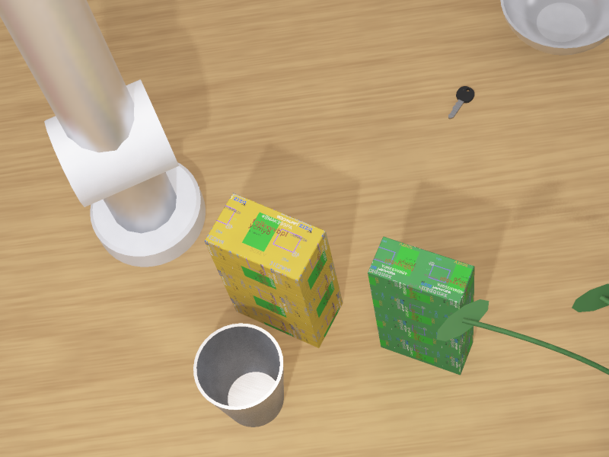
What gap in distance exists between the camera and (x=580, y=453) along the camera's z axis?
111.9cm

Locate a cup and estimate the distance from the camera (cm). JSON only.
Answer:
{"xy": [241, 373], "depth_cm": 119.0}

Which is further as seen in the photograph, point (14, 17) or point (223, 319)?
point (223, 319)

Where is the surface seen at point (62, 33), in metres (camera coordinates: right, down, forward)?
(-0.202, -0.163, 0.973)

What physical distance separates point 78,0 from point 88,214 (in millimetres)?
381

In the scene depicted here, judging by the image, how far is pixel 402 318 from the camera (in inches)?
43.07

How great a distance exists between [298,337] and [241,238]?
6.75 inches

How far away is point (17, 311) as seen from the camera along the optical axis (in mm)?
1262

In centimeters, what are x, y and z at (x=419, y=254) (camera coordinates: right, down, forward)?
(10.1, 2.3, 102.9)

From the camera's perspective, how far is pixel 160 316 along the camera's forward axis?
123.9cm

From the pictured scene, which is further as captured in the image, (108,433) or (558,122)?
(558,122)

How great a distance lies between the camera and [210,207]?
1.291m

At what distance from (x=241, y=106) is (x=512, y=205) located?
1.094 ft

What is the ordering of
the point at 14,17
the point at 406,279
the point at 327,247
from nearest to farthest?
the point at 14,17 < the point at 406,279 < the point at 327,247

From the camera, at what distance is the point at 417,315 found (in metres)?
1.071

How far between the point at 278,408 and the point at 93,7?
58.2cm

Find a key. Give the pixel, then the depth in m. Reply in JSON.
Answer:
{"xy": [462, 99], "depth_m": 1.309}

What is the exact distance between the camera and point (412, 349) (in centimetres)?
115.8

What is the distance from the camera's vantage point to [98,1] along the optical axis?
1.441 metres
